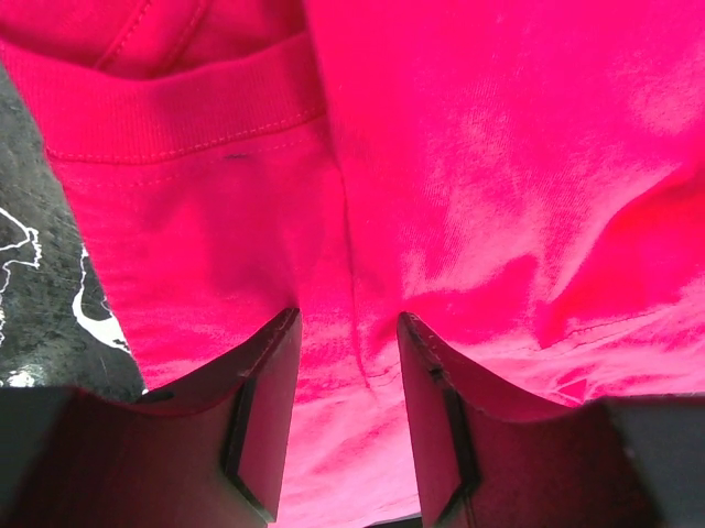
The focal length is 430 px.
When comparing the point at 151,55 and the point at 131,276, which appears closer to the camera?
the point at 151,55

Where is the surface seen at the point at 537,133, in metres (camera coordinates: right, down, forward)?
(0.053, -0.039, 0.125)

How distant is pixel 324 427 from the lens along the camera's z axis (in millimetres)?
196

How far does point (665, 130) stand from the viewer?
131 mm

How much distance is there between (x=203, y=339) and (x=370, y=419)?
9.5cm

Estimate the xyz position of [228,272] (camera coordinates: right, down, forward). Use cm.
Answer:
(-3.9, 0.1, 13.2)

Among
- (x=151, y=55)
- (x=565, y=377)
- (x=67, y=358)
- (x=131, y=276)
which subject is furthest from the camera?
(x=565, y=377)

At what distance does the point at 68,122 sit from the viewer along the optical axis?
95 millimetres

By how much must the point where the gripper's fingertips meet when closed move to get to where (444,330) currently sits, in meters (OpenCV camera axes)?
(0.037, 0.005, 0.018)

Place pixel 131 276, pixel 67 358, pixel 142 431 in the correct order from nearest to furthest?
pixel 142 431 < pixel 131 276 < pixel 67 358

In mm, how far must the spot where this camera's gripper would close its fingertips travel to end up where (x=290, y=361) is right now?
26

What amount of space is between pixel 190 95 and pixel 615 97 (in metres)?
0.116

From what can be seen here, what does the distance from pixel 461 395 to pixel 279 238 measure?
0.074 meters

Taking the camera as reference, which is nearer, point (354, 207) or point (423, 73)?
point (423, 73)

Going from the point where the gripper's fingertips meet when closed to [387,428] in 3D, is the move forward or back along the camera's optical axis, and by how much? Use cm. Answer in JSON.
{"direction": "forward", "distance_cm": 5.9}

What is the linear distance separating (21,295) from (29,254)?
1.6 cm

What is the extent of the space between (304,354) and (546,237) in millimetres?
96

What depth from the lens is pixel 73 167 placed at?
0.326 feet

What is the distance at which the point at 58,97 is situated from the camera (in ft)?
0.301

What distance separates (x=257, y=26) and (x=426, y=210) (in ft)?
0.219

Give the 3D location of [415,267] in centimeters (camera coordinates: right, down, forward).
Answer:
(2.1, 0.0, 14.4)

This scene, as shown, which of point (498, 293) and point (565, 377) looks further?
point (565, 377)

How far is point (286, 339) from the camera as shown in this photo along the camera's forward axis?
0.405ft

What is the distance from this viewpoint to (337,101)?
107mm

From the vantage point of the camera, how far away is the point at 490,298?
0.162m

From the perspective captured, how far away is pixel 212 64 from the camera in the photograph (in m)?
0.098

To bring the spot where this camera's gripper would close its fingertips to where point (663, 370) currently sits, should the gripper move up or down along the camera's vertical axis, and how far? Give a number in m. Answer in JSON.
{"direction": "down", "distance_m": 0.033}
